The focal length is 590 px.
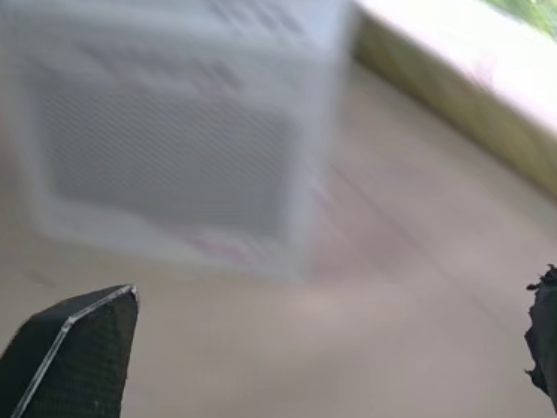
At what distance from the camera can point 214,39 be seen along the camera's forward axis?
0.276 metres

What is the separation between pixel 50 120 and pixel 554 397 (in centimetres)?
28.5

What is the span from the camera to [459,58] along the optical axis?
1.693ft

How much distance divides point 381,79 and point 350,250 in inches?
9.64

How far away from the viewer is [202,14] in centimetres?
28.2

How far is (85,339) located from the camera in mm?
77

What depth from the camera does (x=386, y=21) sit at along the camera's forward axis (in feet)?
1.841

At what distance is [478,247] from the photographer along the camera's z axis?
388 millimetres

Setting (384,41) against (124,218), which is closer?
(124,218)

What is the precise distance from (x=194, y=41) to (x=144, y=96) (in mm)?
40

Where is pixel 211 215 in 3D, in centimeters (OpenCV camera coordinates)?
(-3.7, 0.4, 32.9)

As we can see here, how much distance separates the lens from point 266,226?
326 millimetres

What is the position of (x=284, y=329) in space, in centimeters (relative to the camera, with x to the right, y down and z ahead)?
(0.3, 6.6, 31.9)

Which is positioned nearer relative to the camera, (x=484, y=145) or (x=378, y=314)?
(x=378, y=314)

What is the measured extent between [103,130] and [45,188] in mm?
57

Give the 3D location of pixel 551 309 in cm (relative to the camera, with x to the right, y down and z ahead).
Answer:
(4.4, 1.6, 9.4)

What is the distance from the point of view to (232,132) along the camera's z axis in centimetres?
29.9

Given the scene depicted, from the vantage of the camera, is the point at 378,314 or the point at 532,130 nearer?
the point at 378,314

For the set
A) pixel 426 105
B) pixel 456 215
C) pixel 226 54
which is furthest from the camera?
pixel 426 105

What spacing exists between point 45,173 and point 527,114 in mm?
345

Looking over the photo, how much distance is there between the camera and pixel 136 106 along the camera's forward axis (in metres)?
0.301

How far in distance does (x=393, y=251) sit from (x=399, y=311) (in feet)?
0.167

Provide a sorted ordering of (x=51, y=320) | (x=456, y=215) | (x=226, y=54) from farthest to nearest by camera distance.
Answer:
1. (x=456, y=215)
2. (x=226, y=54)
3. (x=51, y=320)
